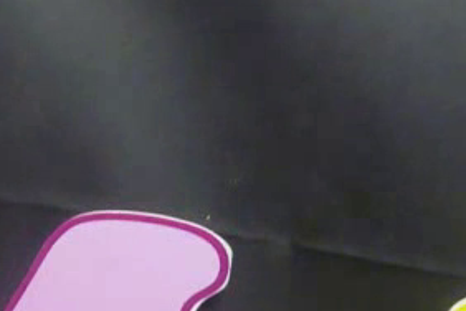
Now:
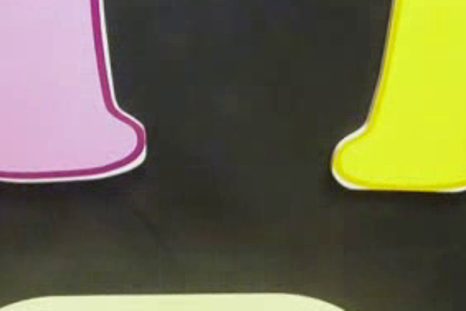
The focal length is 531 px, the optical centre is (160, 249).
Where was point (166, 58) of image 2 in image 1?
out of view
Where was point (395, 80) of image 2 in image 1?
out of view
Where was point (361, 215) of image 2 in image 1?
out of view
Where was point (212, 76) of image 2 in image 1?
out of view
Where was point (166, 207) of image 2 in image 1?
out of view
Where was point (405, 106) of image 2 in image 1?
out of view
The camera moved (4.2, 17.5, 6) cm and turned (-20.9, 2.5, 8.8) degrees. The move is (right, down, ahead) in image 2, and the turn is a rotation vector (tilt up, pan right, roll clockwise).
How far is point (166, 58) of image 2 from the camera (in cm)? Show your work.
Same point in image 1: out of view, so can't triangulate
Estimated depth: about 35.5 cm
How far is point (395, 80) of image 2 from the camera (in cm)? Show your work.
Same point in image 1: out of view, so can't triangulate
Estimated depth: about 36.0 cm
